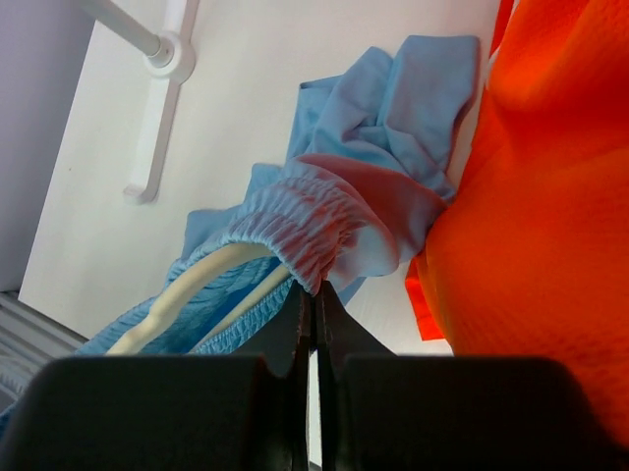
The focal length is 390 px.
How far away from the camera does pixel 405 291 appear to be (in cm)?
39.6

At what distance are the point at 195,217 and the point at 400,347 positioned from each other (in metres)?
0.282

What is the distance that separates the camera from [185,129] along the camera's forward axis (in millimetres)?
482

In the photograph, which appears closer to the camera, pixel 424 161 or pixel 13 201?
pixel 424 161

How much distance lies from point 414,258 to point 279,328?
305mm

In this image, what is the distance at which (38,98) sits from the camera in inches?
20.77

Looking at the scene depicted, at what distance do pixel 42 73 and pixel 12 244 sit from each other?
0.824 feet

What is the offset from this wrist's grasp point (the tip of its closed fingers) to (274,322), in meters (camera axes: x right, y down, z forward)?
(-0.010, 0.002, -0.048)

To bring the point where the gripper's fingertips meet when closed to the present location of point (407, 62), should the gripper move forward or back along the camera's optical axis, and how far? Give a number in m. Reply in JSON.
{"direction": "forward", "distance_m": 0.250}

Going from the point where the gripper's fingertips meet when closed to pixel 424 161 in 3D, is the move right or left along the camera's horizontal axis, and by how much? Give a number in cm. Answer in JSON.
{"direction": "right", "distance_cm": 10.5}

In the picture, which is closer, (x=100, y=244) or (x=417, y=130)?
(x=417, y=130)

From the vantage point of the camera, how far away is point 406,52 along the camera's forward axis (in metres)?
0.399

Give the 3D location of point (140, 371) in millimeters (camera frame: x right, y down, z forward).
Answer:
(-16, 12, 34)

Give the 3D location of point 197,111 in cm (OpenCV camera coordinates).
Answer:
(-15.1, -16.0, 47.7)

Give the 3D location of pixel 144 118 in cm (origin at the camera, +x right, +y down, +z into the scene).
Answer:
(-21.8, -15.3, 48.1)

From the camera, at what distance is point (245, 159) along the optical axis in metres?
0.455

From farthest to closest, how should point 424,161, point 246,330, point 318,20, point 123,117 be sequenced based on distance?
point 123,117
point 318,20
point 424,161
point 246,330

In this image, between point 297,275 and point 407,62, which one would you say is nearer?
point 297,275

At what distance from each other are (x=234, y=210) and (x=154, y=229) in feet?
0.404

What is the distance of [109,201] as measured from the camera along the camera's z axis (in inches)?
20.24

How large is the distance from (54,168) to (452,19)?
563mm

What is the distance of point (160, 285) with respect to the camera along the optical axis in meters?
0.485

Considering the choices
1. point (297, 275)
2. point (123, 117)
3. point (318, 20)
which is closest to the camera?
point (297, 275)

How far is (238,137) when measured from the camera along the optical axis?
45.8cm

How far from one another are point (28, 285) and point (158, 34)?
1.310ft

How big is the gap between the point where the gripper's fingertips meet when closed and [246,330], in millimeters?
31

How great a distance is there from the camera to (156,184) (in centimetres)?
48.8
